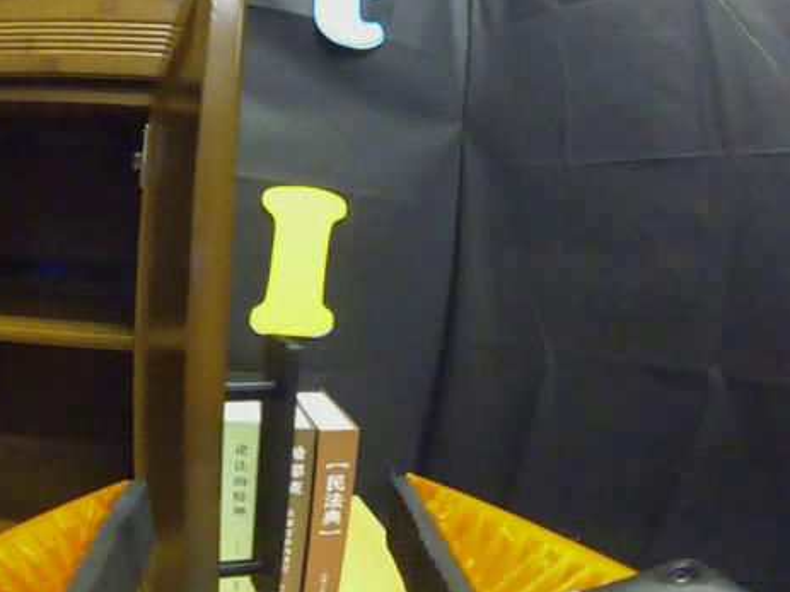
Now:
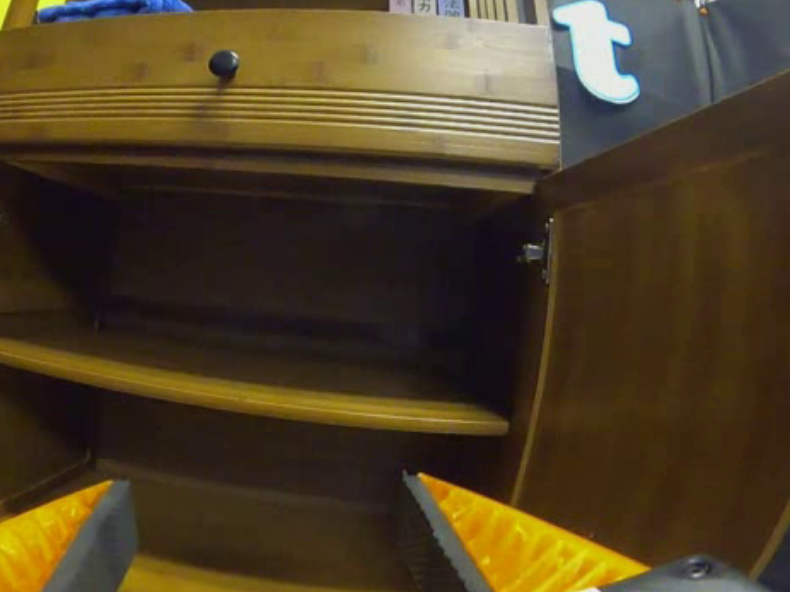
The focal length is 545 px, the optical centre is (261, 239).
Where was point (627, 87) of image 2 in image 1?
[370, 34]
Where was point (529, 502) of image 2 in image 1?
[150, 418]
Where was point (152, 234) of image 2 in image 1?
out of view
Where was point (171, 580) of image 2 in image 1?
out of view
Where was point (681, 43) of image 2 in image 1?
out of view
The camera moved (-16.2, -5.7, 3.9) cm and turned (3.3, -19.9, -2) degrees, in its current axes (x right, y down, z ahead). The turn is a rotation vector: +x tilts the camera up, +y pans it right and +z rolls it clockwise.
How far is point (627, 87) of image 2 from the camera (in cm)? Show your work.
Same point in image 1: (370, 34)
Lens distortion: too large to triangulate
Estimated depth ≈ 92.6 cm
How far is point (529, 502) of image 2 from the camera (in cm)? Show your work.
Same point in image 1: (150, 418)
Lens distortion: too large to triangulate
Estimated depth ≈ 34.1 cm
